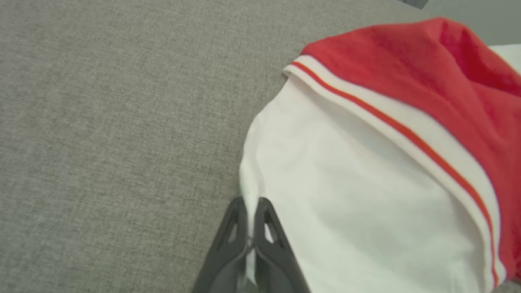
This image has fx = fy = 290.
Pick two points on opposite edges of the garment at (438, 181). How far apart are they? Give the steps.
Actual span ≈ 14.9 cm
Opposite edges: (334, 37), (508, 278)
Span in the image = √((508 − 334)² + (278 − 37)²) = 297 px
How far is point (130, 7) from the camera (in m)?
0.172
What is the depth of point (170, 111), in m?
0.141
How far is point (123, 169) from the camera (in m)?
0.123
